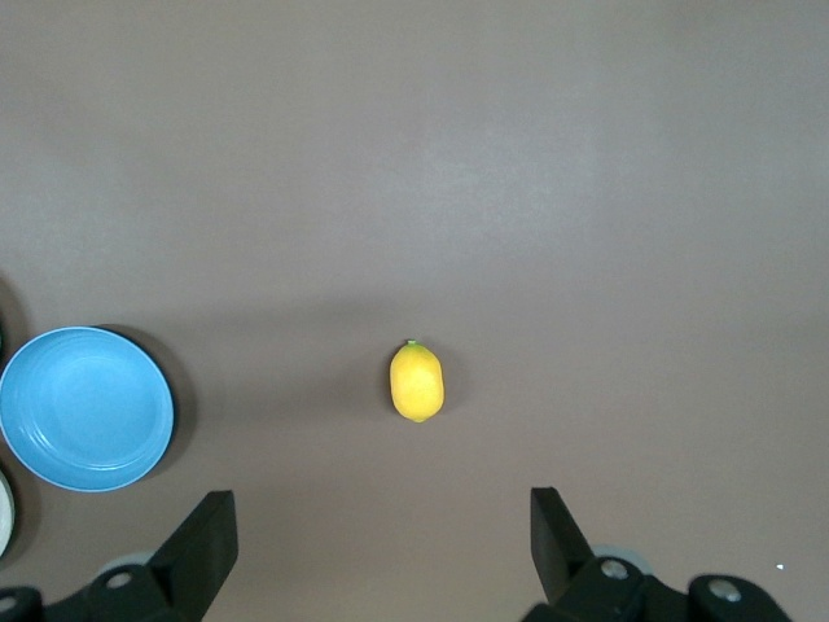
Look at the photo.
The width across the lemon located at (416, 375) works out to 6 centimeters.
